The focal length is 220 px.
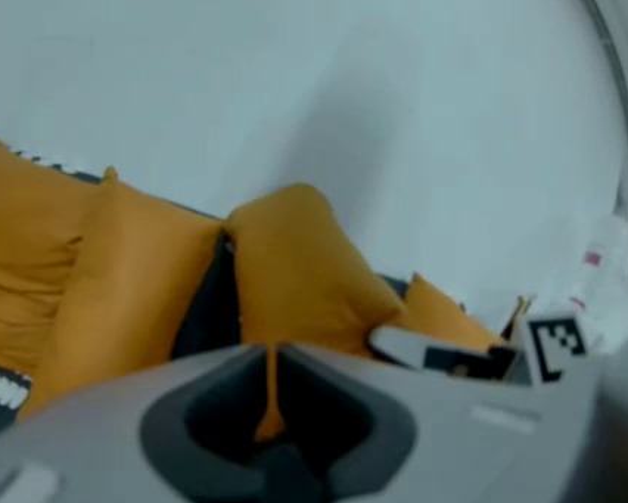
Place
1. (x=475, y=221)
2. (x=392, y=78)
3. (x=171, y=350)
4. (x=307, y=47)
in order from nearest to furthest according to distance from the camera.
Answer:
(x=171, y=350) → (x=307, y=47) → (x=392, y=78) → (x=475, y=221)

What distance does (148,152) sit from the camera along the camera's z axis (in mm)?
314

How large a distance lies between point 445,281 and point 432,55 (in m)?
0.595

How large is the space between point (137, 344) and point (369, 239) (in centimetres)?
47.2

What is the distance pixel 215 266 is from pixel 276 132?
0.266 meters

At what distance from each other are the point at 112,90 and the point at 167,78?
0.375 ft

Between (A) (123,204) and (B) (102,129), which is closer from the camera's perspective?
(A) (123,204)

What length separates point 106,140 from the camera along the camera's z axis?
0.277m

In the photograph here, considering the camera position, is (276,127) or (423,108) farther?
(423,108)

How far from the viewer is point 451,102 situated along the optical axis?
44.4 cm

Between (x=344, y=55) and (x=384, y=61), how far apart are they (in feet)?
0.296

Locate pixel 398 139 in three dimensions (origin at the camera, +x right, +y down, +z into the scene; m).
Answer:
(0.189, -0.236, 0.443)

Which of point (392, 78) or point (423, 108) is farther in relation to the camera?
point (423, 108)

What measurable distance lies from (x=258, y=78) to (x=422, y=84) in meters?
0.359

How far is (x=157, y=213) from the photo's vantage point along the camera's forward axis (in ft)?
0.754

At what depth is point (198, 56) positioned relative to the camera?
0.907 feet

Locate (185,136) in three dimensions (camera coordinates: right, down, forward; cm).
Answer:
(-22.8, -21.0, 32.6)

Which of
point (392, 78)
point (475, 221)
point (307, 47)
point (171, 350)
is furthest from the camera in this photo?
point (475, 221)

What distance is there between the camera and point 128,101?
0.265 metres

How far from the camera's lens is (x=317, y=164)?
0.417 meters

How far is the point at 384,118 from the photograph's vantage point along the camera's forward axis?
418mm

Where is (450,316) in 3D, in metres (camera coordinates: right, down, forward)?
(0.296, 0.140, 0.453)

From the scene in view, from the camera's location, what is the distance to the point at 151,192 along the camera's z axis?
342mm
